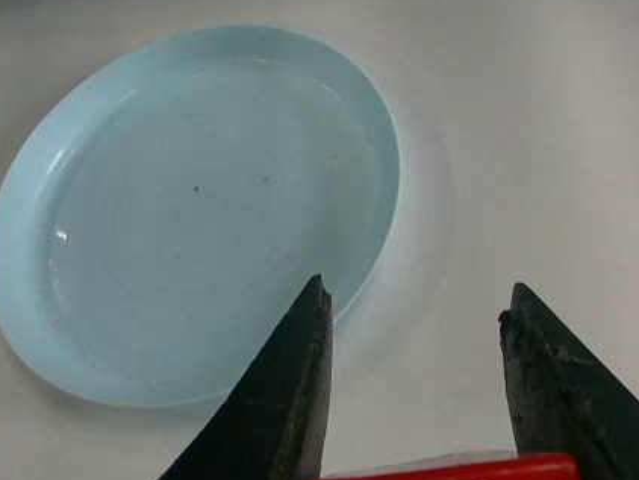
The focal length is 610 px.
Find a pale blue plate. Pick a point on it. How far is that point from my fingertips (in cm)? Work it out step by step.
Where the fingertips would meet: at (414, 298), depth ~ 10.1 cm
Pale blue plate: at (220, 168), depth ~ 28.8 cm
Ahead = object depth - fingertip depth = 28.8 - 10.1 = 18.7 cm
Right of the fingertips ~ -7.6 cm
Down from the fingertips ~ -1.9 cm
Distance = sqrt(ahead**2 + right**2 + down**2) = sqrt(18.7**2 + (-7.6)**2 + (-1.9)**2) = 20.3 cm
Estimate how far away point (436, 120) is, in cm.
28.6
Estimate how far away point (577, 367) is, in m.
0.077
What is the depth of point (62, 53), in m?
0.355
